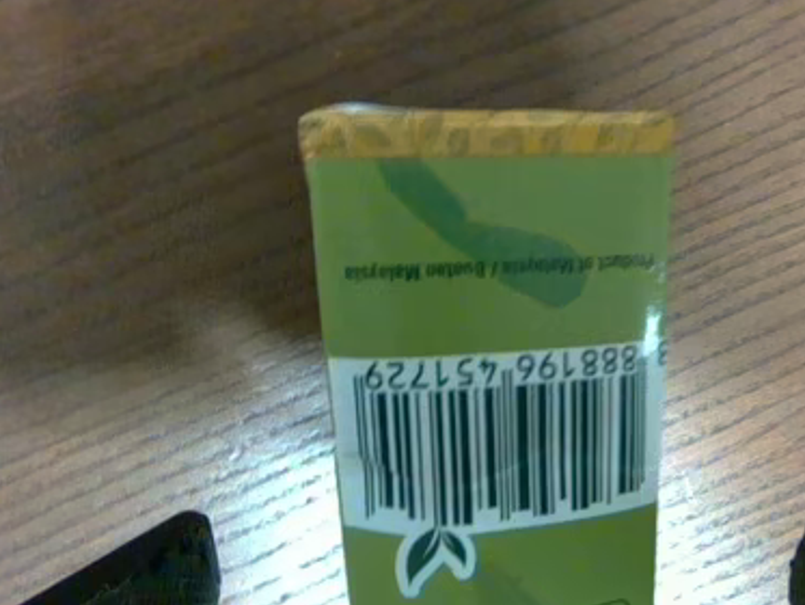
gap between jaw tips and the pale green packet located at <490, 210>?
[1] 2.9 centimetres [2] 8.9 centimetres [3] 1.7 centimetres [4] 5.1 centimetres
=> 4
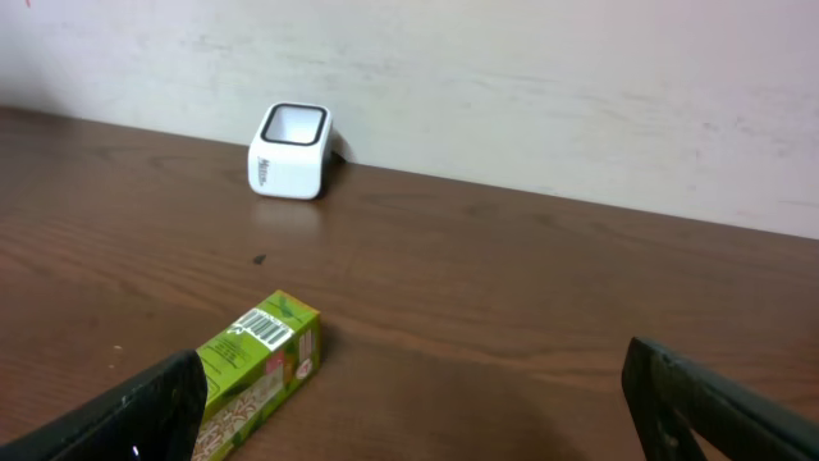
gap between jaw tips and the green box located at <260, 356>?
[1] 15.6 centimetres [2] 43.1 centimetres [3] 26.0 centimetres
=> 1
